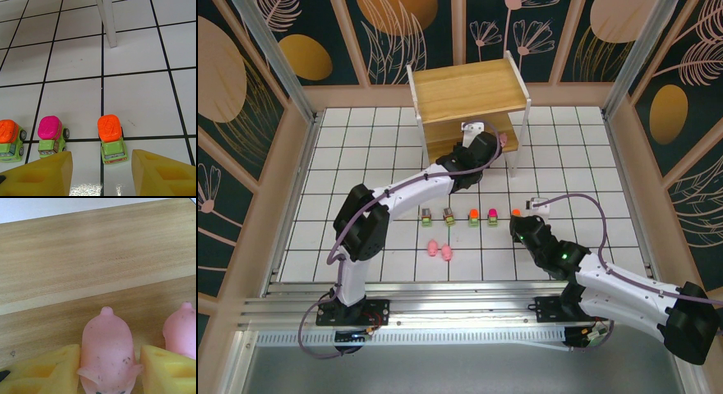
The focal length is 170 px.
In the wrist camera image, pointing straight at the pink pig at [107, 343] requires the gripper to move up.
